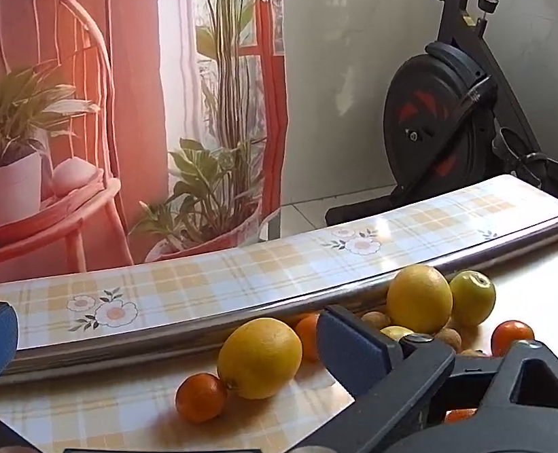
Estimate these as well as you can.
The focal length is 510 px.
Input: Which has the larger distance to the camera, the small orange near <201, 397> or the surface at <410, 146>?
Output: surface at <410, 146>
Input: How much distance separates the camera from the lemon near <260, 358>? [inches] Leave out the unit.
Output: 12.9
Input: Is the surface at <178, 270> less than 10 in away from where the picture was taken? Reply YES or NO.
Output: NO
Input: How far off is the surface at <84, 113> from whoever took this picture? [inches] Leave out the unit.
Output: 26.4
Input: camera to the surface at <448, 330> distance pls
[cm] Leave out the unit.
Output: 38.5
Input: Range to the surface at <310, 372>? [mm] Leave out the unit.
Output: 377
